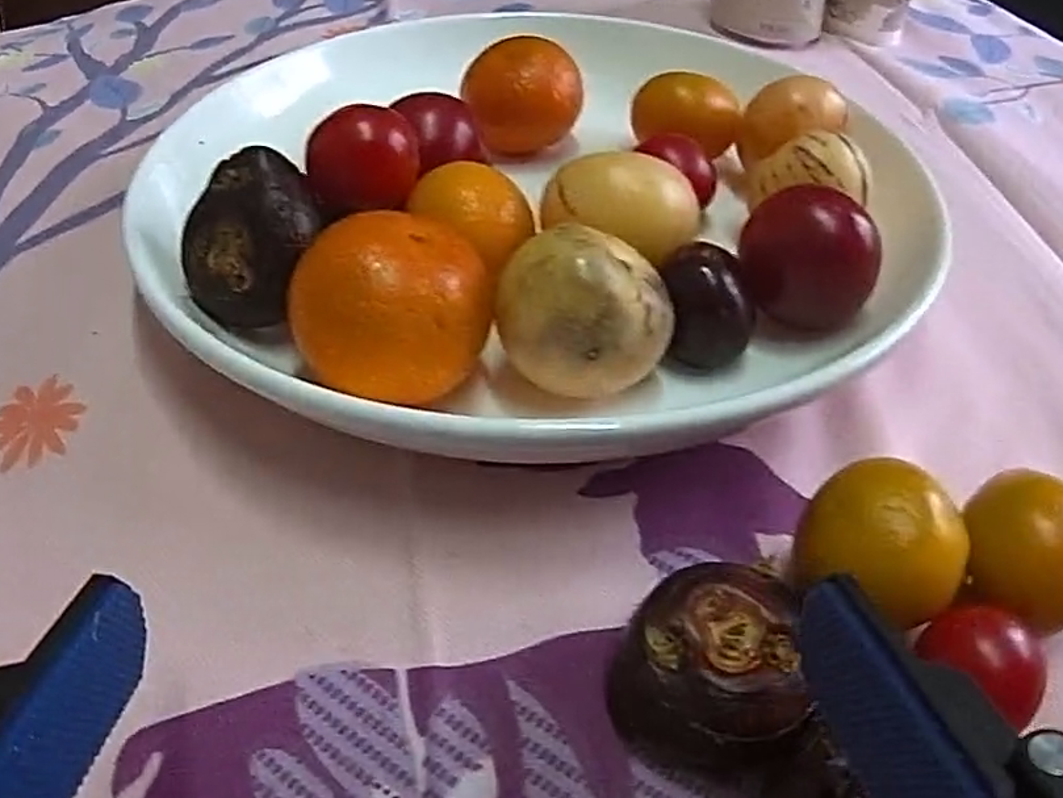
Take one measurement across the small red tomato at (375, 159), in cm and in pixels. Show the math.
Real size ≈ 3.0 cm
Endpoints: (305, 159), (418, 159)
Size in the image = 418 - 305 = 113 px
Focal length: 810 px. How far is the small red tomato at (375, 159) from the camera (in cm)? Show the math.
Depth = focal length * real size / size in the image = 810 * 3.0 / 113 = 21.5 cm
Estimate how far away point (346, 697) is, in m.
0.150
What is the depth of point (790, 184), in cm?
21.7
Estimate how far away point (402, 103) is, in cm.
23.9
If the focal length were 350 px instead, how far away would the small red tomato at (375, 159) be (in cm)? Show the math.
Depth = focal length * real size / size in the image = 350 * 3.0 / 113 = 9.3 cm
